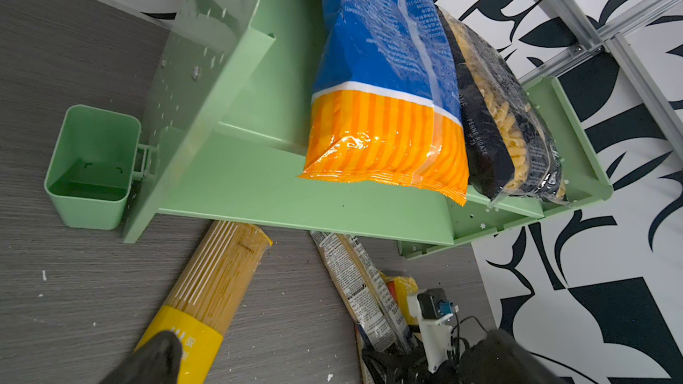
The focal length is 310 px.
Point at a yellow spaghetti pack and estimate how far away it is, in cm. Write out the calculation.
Position in the image: (207, 291)
Endpoints: (152, 320), (218, 350)
Size in pixels = √((218 - 152)² + (350 - 320)²) = 72 px
True size ≈ 8.1 cm
Distance = focal length · true size / size in pixels = 310 · 8.1 / 72 = 34.9 cm
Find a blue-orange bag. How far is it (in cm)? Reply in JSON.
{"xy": [381, 63], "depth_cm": 21.0}
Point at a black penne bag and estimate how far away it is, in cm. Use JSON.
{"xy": [503, 117], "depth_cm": 34.4}
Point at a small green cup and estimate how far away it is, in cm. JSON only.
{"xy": [90, 165], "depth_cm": 37.0}
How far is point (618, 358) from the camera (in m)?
0.635
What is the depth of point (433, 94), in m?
0.242
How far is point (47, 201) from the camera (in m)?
0.342
